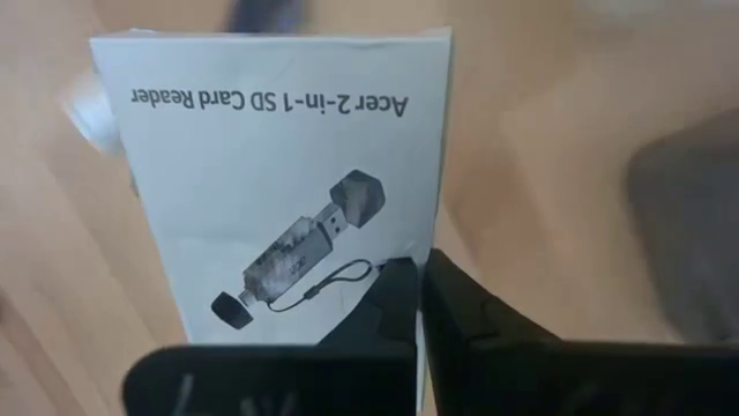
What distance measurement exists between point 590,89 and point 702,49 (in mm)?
55

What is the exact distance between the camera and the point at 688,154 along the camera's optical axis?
0.20m

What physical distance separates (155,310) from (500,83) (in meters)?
0.28

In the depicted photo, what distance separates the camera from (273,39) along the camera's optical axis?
0.08m

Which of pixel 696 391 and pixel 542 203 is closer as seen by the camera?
pixel 696 391

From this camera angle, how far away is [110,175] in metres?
0.25

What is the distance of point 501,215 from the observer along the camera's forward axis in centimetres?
22.2

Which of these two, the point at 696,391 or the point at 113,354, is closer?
the point at 696,391

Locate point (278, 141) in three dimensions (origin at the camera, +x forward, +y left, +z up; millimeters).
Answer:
(93, 22, 16)

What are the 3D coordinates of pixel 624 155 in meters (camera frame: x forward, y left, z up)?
(0.207, -0.143, 0.029)

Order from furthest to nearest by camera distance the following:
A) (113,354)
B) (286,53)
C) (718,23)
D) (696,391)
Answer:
(113,354), (718,23), (286,53), (696,391)

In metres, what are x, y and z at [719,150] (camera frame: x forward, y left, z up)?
(0.199, -0.190, 0.030)

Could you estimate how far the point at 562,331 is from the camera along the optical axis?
9.05 inches

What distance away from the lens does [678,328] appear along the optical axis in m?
0.22

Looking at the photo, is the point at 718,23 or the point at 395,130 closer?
the point at 395,130

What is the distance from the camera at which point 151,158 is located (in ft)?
0.33

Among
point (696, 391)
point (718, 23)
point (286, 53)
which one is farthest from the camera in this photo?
point (718, 23)

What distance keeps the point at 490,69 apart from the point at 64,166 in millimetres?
289

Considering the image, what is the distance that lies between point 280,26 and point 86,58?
13.6 cm

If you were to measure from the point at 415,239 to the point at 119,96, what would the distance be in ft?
0.27

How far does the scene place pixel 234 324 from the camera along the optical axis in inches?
4.81

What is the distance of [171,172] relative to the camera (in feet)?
0.33

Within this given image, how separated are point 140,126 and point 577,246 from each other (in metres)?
0.23
